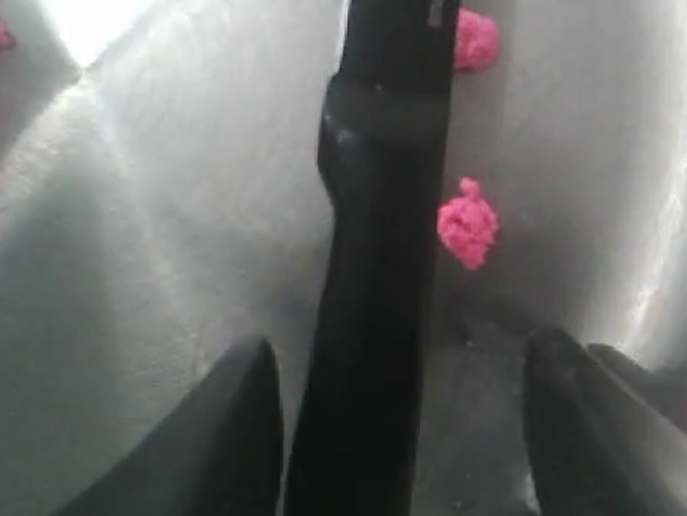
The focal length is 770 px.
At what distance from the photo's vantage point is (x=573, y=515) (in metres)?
0.097

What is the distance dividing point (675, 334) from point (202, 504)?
0.083 meters

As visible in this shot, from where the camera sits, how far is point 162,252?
13.4 centimetres

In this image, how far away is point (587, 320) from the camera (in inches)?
5.09

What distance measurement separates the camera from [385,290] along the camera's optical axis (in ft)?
0.366

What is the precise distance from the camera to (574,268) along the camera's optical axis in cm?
13.0

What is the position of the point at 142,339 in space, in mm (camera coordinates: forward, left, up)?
(134, 34, -14)

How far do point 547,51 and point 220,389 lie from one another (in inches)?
3.12

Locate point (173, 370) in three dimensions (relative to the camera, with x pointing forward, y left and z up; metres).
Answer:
(0.133, 0.028, -0.019)

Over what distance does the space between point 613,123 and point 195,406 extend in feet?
0.273

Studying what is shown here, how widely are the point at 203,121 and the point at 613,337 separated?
7.9cm

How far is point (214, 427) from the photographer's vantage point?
9.5cm

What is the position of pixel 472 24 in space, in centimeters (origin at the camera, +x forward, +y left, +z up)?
(13.1, -2.2, 4.0)

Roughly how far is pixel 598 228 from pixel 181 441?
0.253 ft

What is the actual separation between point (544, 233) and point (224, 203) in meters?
0.055

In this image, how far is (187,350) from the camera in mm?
133

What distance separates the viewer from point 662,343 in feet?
0.415

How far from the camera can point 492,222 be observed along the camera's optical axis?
131mm
